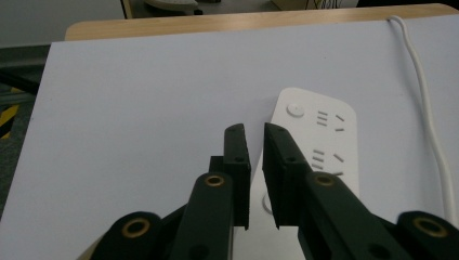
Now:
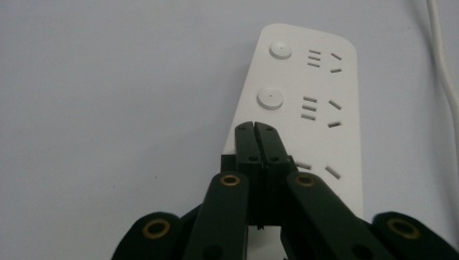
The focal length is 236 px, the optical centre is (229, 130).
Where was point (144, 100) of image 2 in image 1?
[181, 141]
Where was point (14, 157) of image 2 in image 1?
[76, 180]
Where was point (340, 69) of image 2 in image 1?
[343, 129]
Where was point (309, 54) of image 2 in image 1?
[317, 115]
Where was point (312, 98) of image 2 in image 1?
[320, 151]
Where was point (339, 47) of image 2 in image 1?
[342, 110]
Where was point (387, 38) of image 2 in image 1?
[383, 102]
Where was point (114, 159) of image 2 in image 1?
[155, 188]
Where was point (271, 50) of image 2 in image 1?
[287, 109]
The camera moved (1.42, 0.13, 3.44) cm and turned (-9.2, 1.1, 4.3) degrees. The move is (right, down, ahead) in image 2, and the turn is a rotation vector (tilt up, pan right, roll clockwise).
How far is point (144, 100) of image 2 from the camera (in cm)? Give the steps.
Same point in image 1: (181, 141)
Lens distortion: small
With the camera's turn undone = (181, 141) rotated by (9.2, -1.1, -4.3) degrees = (176, 107)
Shift in x = 176 - 144 = 32 px
Pixels from centre = 176 - 229 = -53 px
Depth = (focal length * move right - pixels from centre * move ahead) / shift = (236 * 1.42 - (-53) * 3.44) / 32 = (335.12 - (-182.32)) / 32 = 517.44 / 32 = 16.2 cm
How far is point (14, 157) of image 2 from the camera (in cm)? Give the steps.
Same point in image 1: (76, 180)
Lens distortion: small
With the camera's turn undone = (76, 180) rotated by (9.2, -1.1, -4.3) degrees = (76, 153)
Shift in x = 76 - 14 = 62 px
Pixels from centre = 76 - 229 = -153 px
Depth = (focal length * move right - pixels from centre * move ahead) / shift = (236 * 1.42 - (-153) * 3.44) / 62 = (335.12 - (-526.32)) / 62 = 861.44 / 62 = 13.9 cm
